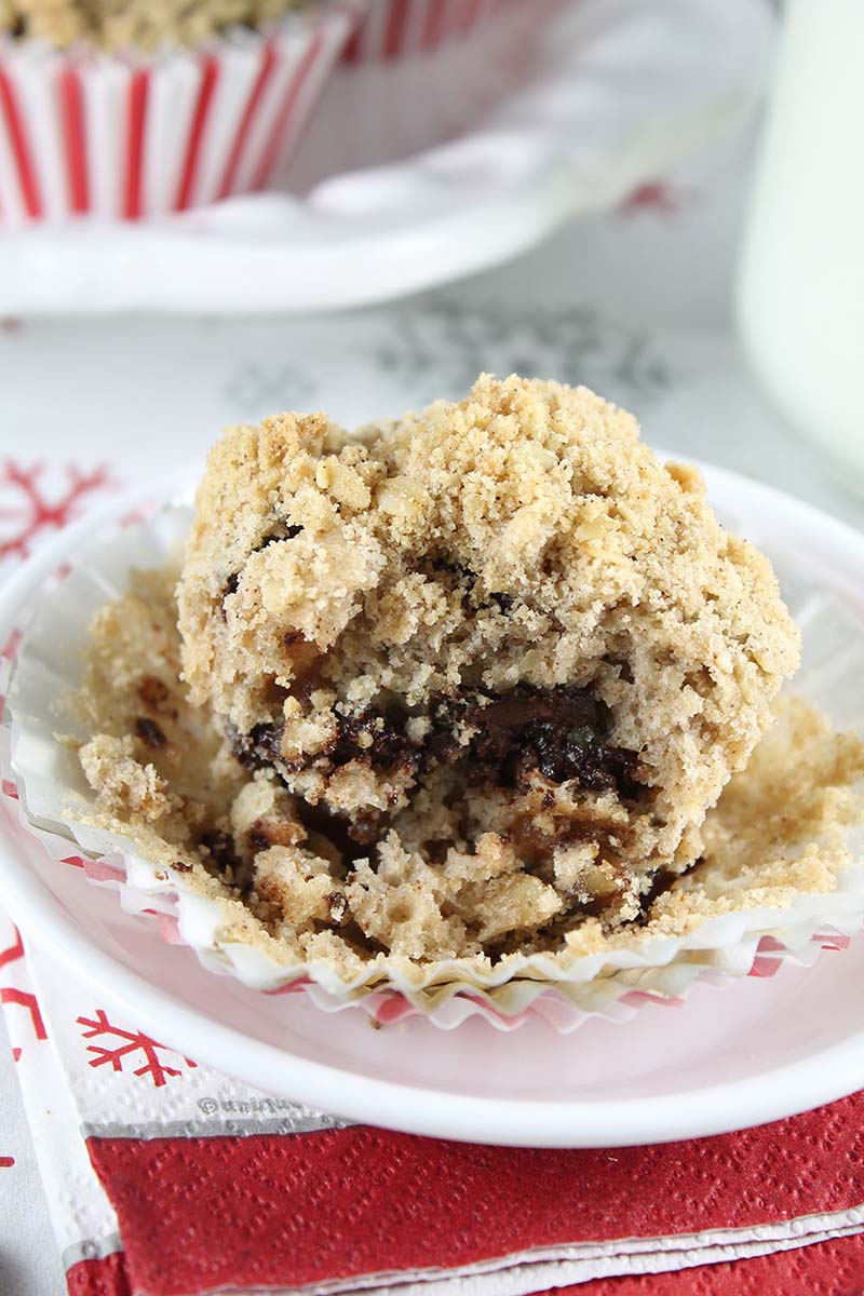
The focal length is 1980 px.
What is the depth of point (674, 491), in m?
0.205
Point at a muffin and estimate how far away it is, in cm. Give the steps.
Location: (437, 682)
Opposite edges: (80, 754), (785, 609)
Size in pixels = √((785 − 80)² + (754 − 609)²) = 720 px
Actual size ≈ 7.4 cm
Depth = focal length × actual size ÷ size in pixels = 1980 × 7.4 ÷ 720 = 20.4 cm
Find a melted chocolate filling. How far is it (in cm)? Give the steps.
Location: (489, 746)
Opposite edges: (238, 743), (634, 754)
Size in pixels = √((634 − 238)² + (754 − 743)²) = 396 px
Actual size ≈ 4.2 cm
Depth = focal length × actual size ÷ size in pixels = 1980 × 4.2 ÷ 396 = 21.0 cm
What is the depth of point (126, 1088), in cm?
19.7
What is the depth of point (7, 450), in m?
0.309
